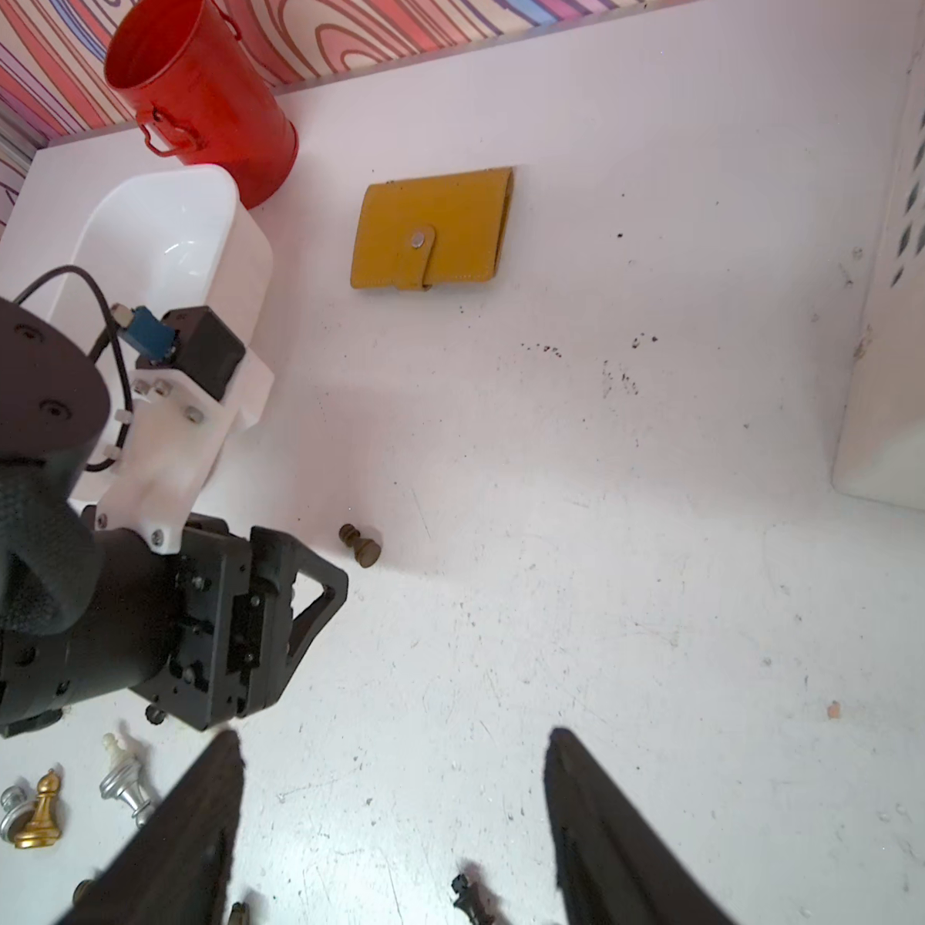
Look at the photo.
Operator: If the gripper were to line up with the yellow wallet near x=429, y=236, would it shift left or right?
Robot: It's right for the yellow wallet near x=429, y=236.
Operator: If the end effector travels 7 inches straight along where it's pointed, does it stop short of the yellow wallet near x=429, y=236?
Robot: Yep
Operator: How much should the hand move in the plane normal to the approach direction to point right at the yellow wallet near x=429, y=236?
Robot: Move the gripper 0.7 inches right and 2.3 inches up.
